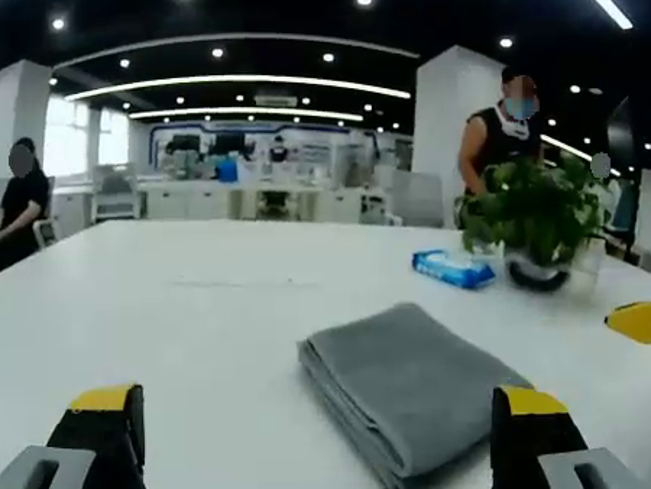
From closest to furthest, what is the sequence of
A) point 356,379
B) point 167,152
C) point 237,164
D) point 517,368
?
point 356,379 < point 517,368 < point 237,164 < point 167,152

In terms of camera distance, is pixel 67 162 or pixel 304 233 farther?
pixel 67 162

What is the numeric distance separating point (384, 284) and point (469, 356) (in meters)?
0.300

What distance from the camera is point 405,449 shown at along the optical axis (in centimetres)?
16.4

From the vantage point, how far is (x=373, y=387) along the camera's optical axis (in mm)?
227

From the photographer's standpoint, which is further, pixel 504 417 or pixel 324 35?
pixel 324 35

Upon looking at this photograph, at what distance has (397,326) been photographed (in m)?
0.311

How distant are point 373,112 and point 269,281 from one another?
5970 millimetres

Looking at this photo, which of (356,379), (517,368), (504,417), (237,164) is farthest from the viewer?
(237,164)

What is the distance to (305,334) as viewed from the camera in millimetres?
368

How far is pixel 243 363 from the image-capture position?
0.296m

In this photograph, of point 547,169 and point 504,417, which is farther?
point 547,169

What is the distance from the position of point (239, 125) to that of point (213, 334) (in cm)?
599.4

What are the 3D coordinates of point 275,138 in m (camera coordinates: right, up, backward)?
(-0.960, 2.089, -5.727)

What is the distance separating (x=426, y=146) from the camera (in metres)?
3.725

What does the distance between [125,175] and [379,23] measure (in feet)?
10.526

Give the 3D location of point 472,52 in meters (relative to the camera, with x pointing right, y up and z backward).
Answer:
(1.820, 2.392, -2.946)

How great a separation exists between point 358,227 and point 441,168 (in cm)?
274.1

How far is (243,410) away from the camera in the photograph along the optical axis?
0.753ft

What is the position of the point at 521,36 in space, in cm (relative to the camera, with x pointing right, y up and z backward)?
(229.7, 246.4, -241.7)

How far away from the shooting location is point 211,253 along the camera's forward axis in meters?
0.675

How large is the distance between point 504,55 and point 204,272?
4.320 meters

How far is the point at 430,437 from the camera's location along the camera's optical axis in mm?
174
